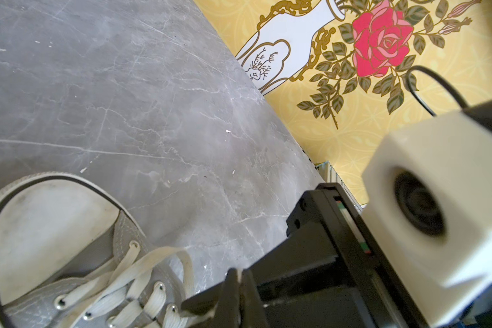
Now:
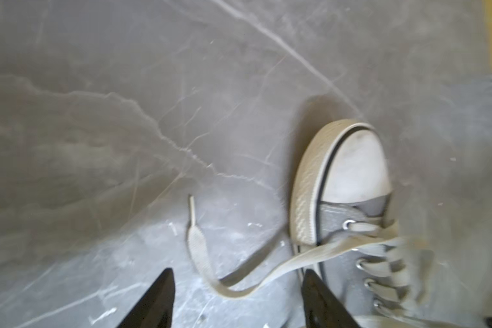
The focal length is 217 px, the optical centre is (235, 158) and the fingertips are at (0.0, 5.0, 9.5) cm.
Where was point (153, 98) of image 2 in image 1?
out of view
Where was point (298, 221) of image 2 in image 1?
out of view
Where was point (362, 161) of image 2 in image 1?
[39, 223]
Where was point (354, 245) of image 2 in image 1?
[72, 322]
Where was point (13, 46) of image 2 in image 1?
out of view
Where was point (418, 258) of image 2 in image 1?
[169, 268]
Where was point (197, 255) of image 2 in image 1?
out of view
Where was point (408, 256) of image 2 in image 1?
[156, 276]
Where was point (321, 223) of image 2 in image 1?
out of view
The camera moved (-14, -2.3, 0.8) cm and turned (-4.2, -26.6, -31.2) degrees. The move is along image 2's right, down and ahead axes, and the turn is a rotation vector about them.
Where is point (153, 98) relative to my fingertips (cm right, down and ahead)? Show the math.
Match in image 1: out of view, so can't triangulate
Estimated depth ≈ 13.8 cm
Right of the camera ≈ -5.2 cm
Down from the camera ≈ -3.6 cm
From the fingertips = (right, down, depth) − fingertips = (-5.2, -3.6, 13.8) − (0.0, 5.0, 9.5) = (-5.2, -8.6, 4.3) cm
Is that point where the fingertips would close? no
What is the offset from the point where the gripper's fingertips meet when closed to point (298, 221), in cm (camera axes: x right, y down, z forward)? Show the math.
Match in image 1: out of view, so can't triangulate
Estimated depth ≈ 16.7 cm
Right of the camera ≈ 4.9 cm
Down from the camera ≈ 4.6 cm
From the fingertips = (right, down, depth) − fingertips = (4.9, 4.6, 16.7) − (0.0, 5.0, 9.5) = (4.9, -0.4, 7.2) cm
Is that point where the fingertips would close? no
